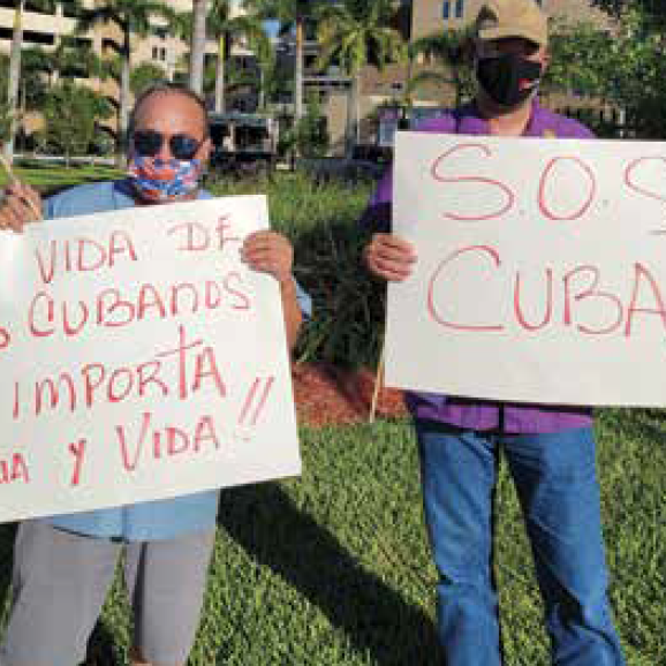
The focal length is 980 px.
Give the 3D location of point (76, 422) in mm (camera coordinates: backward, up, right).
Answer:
(-2303, -211, -606)

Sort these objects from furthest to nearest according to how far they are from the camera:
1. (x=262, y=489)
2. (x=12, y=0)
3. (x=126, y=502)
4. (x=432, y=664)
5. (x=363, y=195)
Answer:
(x=12, y=0) → (x=363, y=195) → (x=262, y=489) → (x=432, y=664) → (x=126, y=502)

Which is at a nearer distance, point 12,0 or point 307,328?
point 307,328

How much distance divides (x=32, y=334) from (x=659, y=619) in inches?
98.7

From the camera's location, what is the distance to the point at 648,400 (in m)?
2.47

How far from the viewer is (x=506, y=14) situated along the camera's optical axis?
7.92ft

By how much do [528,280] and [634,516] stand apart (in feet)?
8.09

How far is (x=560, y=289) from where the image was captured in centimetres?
249

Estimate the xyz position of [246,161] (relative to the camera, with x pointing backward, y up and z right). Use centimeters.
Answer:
(-3264, 571, -291)

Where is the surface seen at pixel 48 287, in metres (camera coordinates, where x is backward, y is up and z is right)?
(-2.27, 0.11, -0.66)

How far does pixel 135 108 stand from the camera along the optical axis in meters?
2.29

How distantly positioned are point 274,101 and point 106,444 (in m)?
75.4

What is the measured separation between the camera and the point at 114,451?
90.3 inches

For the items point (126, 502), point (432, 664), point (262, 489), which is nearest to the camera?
point (126, 502)

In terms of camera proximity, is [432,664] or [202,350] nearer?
[202,350]

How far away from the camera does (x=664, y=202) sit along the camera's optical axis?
7.97 ft

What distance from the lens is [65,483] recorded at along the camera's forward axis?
2.26m

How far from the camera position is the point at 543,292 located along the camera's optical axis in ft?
8.19

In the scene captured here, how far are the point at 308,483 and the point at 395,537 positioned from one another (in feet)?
2.66

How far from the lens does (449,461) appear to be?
2.51 meters

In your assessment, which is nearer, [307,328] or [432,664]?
[432,664]

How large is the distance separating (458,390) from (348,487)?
8.39 feet

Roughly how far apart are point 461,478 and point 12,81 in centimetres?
5182
